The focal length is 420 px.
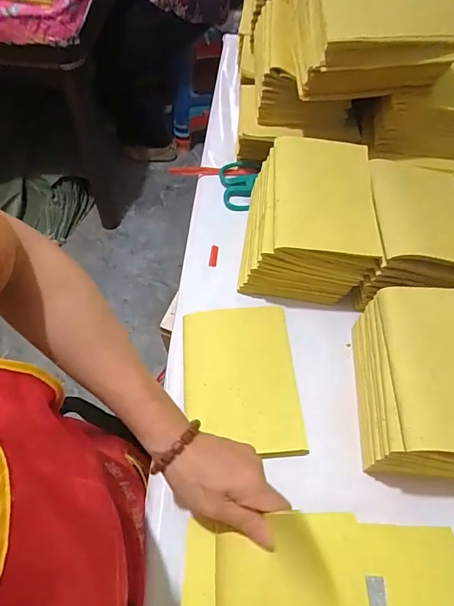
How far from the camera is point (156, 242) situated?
178.0 centimetres

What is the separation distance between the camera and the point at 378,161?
1.717 ft

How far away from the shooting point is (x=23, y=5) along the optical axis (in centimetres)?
106.7

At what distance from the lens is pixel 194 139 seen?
2.007 m

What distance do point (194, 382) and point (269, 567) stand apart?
18.4 centimetres

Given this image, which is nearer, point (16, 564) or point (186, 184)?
point (16, 564)

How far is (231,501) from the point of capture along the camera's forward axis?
319 mm

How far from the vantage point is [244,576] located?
32.1 centimetres

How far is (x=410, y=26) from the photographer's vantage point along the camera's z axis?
484 millimetres

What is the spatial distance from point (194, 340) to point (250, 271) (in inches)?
3.94

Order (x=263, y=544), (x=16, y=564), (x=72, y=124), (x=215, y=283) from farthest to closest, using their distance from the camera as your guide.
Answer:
(x=72, y=124), (x=215, y=283), (x=263, y=544), (x=16, y=564)

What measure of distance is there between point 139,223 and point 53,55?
735 millimetres

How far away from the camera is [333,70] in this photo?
459 millimetres

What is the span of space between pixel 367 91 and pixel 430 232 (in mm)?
195

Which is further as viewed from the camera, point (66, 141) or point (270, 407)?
point (66, 141)

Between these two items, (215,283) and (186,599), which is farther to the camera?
(215,283)

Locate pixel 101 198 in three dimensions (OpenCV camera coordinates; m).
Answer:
(-0.547, -0.455, 1.846)

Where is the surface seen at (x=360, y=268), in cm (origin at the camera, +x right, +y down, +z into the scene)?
(14.2, -3.7, 45.0)

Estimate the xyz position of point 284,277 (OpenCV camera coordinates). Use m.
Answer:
(0.065, -0.029, 0.477)

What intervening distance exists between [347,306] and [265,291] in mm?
101

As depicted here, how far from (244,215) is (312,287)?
0.565 ft

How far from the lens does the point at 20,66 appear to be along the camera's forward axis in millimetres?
1264

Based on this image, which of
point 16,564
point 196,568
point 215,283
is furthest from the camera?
point 215,283
